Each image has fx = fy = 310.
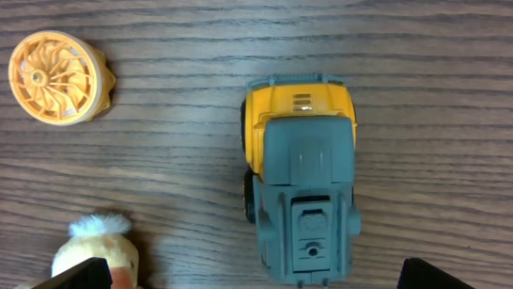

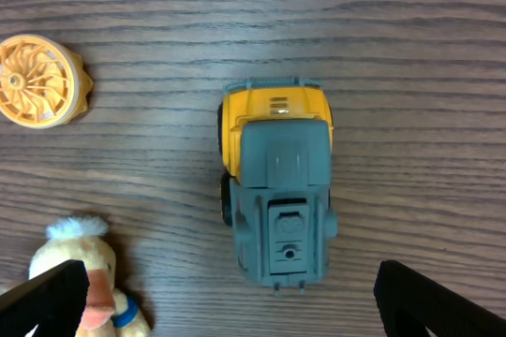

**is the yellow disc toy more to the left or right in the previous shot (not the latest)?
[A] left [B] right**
[A] left

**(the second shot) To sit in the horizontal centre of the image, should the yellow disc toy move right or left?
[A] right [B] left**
[A] right

